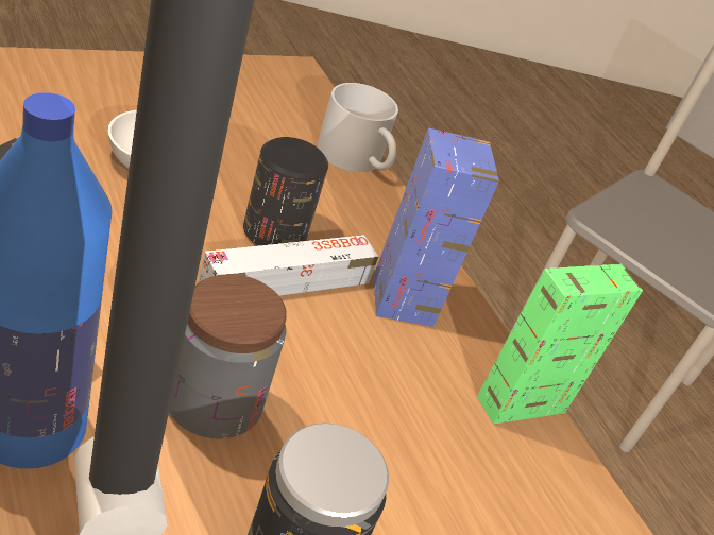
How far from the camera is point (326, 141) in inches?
45.31

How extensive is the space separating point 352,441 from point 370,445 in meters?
0.013

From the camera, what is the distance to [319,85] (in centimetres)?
130.6

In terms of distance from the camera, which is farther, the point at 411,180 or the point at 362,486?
the point at 411,180

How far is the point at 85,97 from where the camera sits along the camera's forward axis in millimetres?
1123

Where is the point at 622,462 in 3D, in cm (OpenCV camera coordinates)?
(64.1, 47.1, 214.2)

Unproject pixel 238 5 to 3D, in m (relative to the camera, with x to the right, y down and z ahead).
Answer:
(-0.047, -0.103, 0.352)

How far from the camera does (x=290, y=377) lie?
860mm

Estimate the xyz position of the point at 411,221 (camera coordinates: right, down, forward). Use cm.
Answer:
(5.4, -4.6, 88.0)

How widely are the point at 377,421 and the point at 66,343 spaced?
32.2cm

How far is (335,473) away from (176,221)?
257 millimetres

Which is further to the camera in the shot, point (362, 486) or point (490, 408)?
point (490, 408)

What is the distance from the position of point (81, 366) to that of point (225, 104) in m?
0.352

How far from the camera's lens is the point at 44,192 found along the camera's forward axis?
1.839ft

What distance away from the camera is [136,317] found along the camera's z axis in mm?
453

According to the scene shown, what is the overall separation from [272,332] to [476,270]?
1893mm

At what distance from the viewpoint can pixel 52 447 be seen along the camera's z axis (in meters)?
0.707

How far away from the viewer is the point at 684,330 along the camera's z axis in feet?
8.587

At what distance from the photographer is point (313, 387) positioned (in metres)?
0.858

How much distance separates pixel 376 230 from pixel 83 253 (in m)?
0.528
